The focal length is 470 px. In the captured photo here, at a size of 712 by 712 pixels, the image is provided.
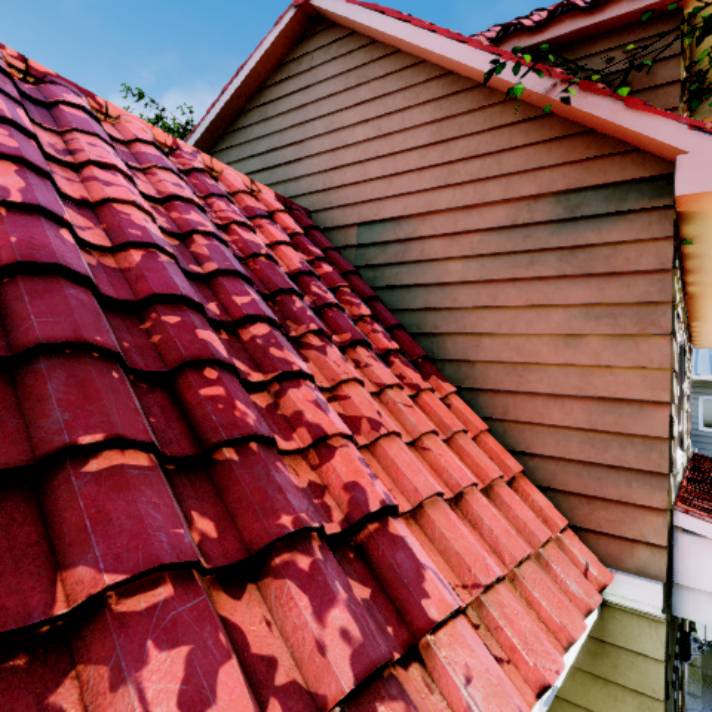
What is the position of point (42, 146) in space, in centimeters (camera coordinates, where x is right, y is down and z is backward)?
(-175, -118, -262)

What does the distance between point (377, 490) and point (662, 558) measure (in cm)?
251

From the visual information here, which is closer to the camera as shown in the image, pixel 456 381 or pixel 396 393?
pixel 396 393

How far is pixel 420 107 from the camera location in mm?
4994

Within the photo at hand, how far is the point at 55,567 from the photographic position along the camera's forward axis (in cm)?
118

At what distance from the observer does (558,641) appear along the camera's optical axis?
2.44 m

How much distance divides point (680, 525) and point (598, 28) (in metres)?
4.43

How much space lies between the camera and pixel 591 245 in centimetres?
386

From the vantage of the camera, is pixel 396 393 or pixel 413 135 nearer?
pixel 396 393

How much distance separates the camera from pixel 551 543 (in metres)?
3.13

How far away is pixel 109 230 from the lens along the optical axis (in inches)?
96.5

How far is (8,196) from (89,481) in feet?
4.65

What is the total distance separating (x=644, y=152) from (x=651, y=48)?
4.25ft

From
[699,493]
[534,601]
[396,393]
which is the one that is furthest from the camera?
[699,493]

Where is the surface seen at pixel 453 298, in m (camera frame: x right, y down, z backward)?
(0.93, -0.55, -4.53)

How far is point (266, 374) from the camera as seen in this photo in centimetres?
243

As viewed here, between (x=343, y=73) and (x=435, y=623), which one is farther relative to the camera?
(x=343, y=73)

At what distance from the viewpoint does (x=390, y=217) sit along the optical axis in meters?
5.05

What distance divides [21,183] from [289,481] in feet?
5.91

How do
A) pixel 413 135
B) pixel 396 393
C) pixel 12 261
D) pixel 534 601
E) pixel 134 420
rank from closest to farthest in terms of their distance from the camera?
pixel 134 420, pixel 12 261, pixel 534 601, pixel 396 393, pixel 413 135

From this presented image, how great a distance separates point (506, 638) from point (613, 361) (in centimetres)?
236

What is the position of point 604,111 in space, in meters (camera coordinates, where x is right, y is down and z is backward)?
(1.96, -1.92, -3.63)

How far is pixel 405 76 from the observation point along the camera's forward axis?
5.15 meters
